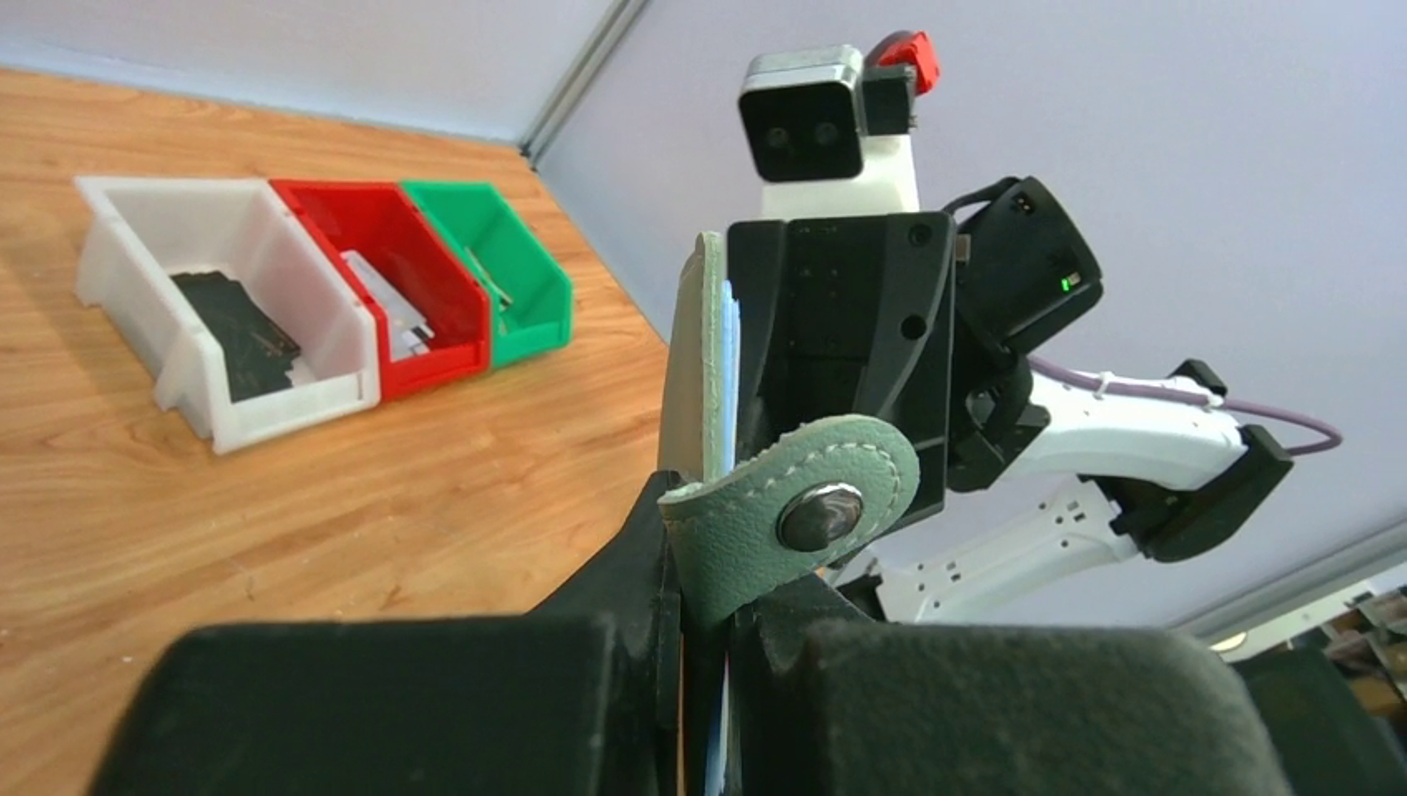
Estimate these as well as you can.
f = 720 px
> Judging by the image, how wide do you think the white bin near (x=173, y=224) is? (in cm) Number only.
13.4
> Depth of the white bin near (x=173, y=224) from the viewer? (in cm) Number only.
48.9
